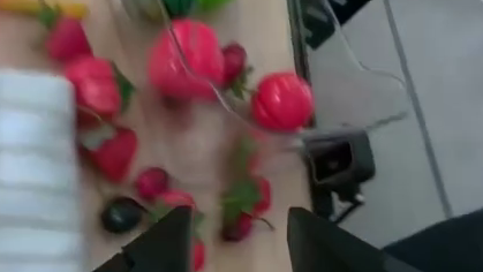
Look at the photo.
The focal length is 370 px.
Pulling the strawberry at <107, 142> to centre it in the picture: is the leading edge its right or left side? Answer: Right
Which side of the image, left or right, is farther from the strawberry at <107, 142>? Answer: Right
